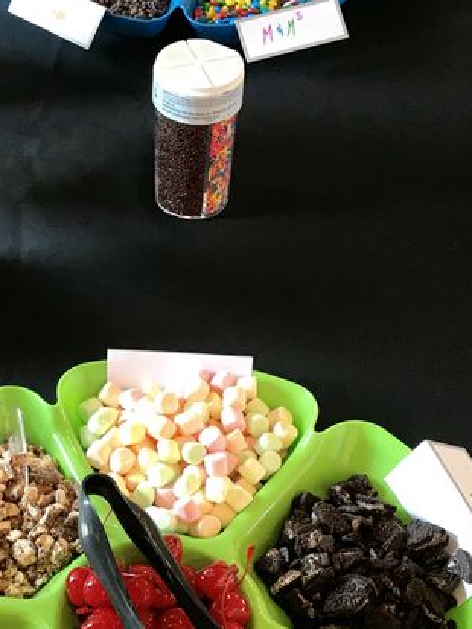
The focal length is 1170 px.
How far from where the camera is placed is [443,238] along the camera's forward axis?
1.23 metres

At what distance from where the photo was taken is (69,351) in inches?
42.4

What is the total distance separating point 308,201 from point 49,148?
0.95ft

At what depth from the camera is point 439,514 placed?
91 centimetres

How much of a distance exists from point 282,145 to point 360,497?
1.67ft

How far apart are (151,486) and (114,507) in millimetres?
144

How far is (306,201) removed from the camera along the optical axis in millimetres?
1264

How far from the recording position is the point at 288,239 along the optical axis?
122 cm

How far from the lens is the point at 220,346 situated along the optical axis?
3.61ft

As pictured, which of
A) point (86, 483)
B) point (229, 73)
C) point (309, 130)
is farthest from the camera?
point (309, 130)

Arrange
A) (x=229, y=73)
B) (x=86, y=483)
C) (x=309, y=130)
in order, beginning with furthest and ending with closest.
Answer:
1. (x=309, y=130)
2. (x=229, y=73)
3. (x=86, y=483)

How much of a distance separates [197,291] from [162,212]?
0.41ft

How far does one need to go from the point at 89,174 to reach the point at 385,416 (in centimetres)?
44

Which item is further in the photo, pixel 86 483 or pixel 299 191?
pixel 299 191

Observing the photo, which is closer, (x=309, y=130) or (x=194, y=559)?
(x=194, y=559)

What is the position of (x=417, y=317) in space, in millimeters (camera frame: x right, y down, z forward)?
(173, 4, 1145)

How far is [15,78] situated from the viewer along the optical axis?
1387 millimetres

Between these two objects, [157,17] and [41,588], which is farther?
[157,17]

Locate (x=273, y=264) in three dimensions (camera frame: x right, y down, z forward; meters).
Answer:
(0.04, -0.05, 1.19)

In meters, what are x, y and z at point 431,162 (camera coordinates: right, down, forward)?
(0.21, -0.16, 1.32)

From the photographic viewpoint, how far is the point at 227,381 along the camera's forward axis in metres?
0.99

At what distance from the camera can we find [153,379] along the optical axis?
100cm

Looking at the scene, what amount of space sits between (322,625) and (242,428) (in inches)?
7.1
